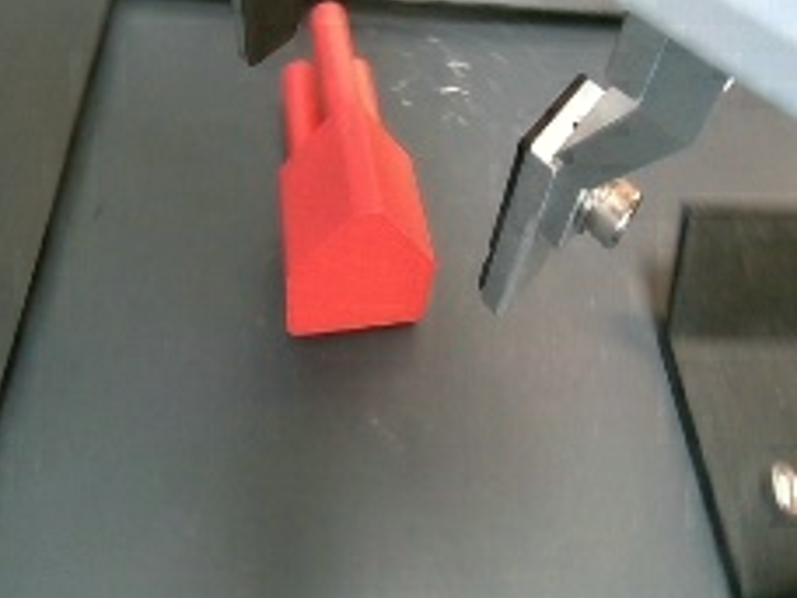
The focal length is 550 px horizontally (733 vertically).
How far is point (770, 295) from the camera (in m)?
0.211
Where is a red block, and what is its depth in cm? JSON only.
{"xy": [358, 239], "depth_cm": 18.0}
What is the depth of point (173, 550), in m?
0.175
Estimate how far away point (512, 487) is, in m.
0.191
